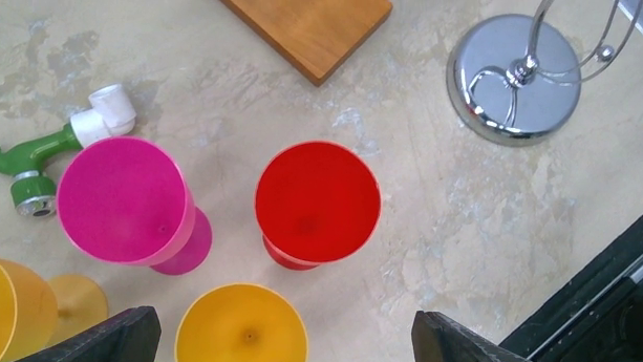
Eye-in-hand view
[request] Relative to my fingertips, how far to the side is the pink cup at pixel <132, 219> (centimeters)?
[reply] Left 13.5 cm.
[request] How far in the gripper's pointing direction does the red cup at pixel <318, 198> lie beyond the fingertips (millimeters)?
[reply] About 175 mm.
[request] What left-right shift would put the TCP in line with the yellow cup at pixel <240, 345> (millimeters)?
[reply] Left 48 mm.
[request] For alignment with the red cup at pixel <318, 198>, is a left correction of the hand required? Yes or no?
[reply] No.
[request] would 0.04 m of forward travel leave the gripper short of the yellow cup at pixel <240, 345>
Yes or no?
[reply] Yes.
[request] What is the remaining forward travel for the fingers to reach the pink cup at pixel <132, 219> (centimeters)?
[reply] About 18.1 cm.
